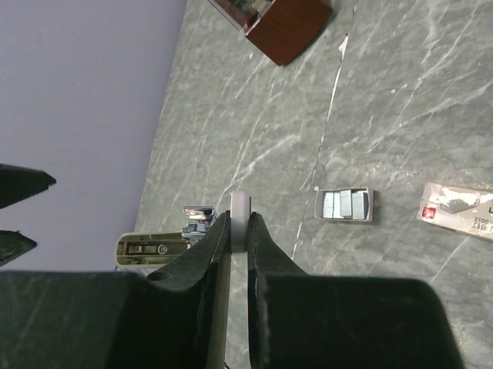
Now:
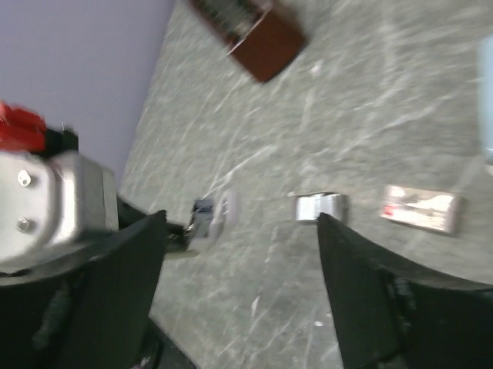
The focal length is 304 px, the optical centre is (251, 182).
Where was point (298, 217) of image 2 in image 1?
[324, 215]
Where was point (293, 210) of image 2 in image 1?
[319, 206]
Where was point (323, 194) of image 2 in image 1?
[351, 191]
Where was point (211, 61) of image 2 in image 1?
[230, 43]
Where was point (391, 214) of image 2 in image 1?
[431, 216]
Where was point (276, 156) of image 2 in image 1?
[300, 146]
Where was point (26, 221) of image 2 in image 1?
moved
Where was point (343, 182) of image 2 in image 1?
[375, 177]
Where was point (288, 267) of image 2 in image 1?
[314, 267]
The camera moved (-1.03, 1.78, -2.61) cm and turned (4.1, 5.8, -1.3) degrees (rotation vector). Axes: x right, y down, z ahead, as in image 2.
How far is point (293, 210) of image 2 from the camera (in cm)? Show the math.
In image 1: (319, 206)
Lens distortion: small
With the camera's turn undone = (319, 206) rotated by (-4.1, -5.8, 1.3) degrees = (287, 229)
Shift in y = 229 - 210 = 19 px
Pixels from centre = 229 - 182 = 47 px
Depth = (focal length * move down - pixels from centre * move ahead) / shift = (304 * 1.78 - 47 * (-2.61)) / 19 = (541.12 - (-122.67)) / 19 = 663.79 / 19 = 34.9 cm
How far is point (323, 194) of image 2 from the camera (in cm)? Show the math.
In image 1: (351, 191)
Lens distortion: small
With the camera's turn undone = (351, 191) rotated by (-4.1, -5.8, 1.3) degrees = (318, 214)
Shift in y = 214 - 194 = 20 px
Pixels from centre = 214 - 182 = 32 px
Depth = (focal length * move down - pixels from centre * move ahead) / shift = (304 * 1.78 - 32 * (-2.61)) / 20 = (541.12 - (-83.52)) / 20 = 624.64 / 20 = 31.2 cm
